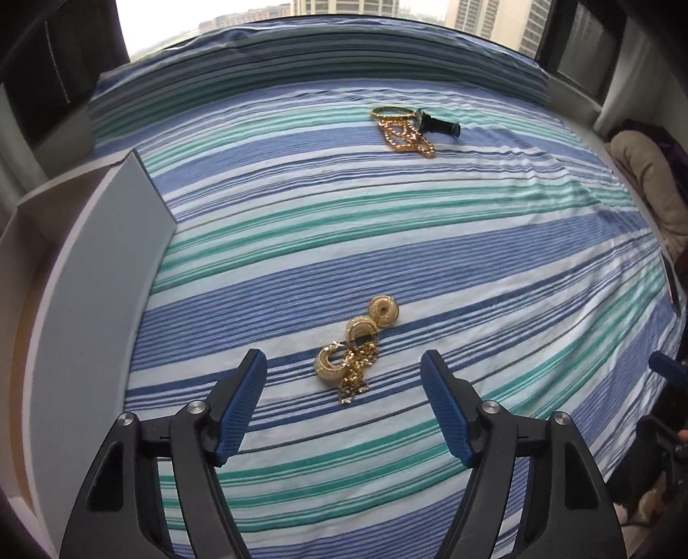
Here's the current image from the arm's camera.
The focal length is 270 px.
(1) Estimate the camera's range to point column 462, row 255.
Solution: 22 cm
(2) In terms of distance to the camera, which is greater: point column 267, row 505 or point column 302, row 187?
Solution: Point column 302, row 187
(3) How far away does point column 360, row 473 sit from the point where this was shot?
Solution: 14 cm
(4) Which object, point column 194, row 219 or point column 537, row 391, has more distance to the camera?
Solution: Point column 194, row 219
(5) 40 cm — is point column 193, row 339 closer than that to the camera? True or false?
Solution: True
